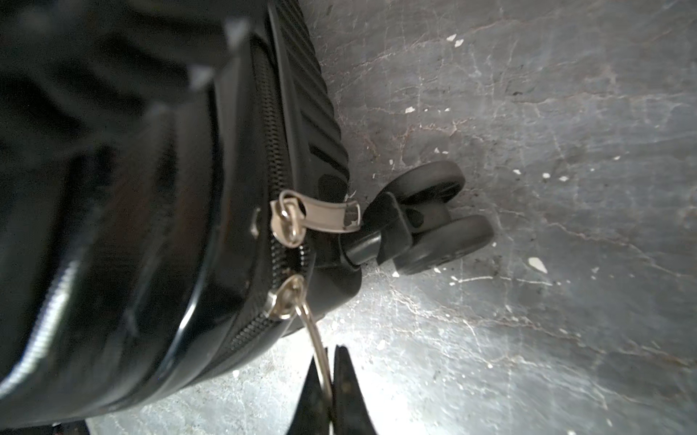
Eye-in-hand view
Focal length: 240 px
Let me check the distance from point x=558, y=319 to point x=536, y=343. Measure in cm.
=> 1.6 centimeters
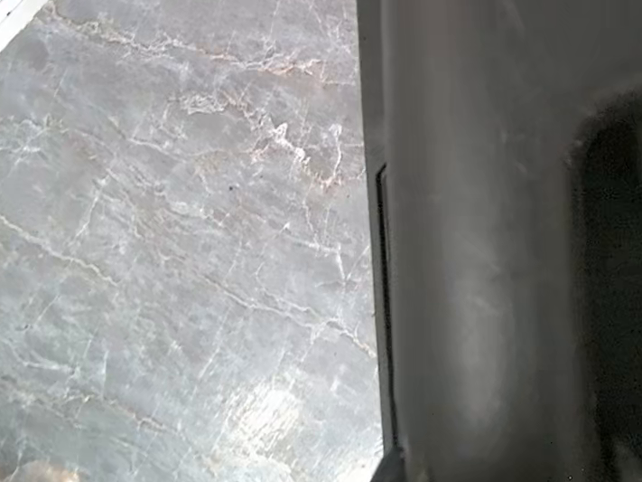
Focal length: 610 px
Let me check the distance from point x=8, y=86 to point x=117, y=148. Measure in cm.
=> 6.1 centimeters
